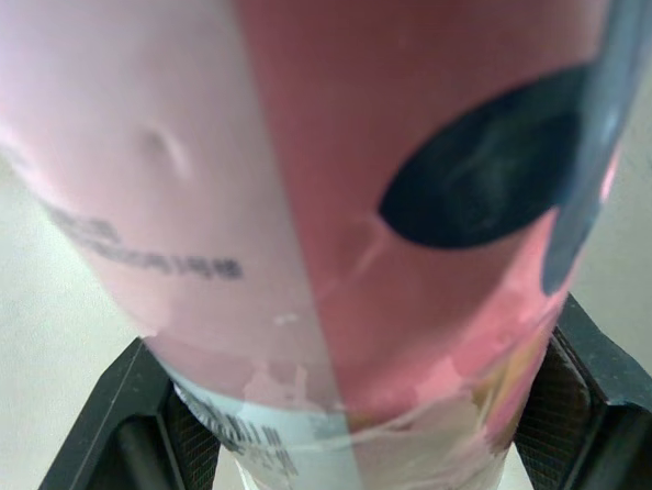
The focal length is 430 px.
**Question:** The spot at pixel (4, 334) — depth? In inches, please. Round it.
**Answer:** Close to 5 inches.

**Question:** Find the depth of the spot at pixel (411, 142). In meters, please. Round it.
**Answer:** About 0.04 meters from the camera.

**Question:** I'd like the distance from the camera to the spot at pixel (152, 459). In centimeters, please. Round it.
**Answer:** 6 centimeters.

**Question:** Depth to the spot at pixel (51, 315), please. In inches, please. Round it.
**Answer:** Around 5 inches.

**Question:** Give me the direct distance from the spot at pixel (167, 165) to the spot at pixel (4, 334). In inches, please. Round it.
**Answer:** Best guess: 5 inches.

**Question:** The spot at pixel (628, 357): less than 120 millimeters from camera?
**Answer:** yes

